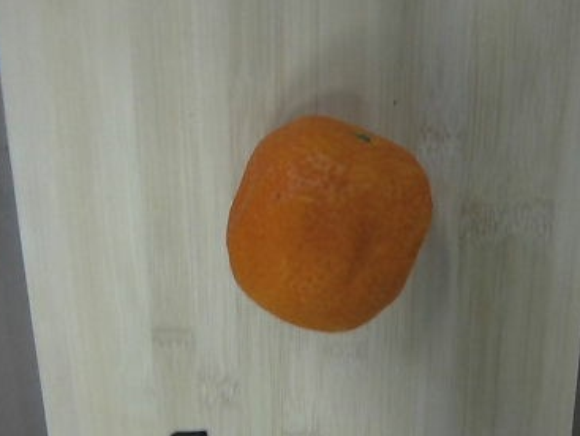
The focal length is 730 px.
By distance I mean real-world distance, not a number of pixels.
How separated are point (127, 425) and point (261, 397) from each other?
2.18 inches

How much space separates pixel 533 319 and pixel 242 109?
0.132m

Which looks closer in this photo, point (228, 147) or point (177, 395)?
point (228, 147)

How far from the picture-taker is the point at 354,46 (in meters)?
0.241

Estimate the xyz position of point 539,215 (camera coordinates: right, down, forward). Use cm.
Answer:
(8.9, -0.1, 25.5)

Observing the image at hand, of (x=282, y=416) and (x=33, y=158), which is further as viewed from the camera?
(x=282, y=416)

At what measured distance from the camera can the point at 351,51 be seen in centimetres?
24.2

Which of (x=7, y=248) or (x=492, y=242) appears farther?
(x=7, y=248)

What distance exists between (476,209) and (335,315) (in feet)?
0.243

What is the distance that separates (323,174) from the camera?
0.692 feet

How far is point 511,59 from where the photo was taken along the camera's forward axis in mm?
238

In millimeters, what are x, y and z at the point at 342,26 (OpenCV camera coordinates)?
(17, -63, 240)

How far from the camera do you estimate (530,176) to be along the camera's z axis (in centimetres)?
25.0

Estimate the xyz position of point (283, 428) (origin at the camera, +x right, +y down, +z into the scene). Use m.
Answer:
(-0.002, 0.083, 0.290)

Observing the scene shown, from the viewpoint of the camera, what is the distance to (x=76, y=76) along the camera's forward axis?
0.834 ft

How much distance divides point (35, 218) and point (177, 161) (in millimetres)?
57

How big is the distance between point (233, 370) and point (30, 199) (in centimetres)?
9.6

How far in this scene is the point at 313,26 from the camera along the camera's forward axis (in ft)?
0.789

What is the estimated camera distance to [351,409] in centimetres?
28.5

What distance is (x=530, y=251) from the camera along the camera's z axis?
0.259m

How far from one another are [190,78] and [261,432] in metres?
0.139
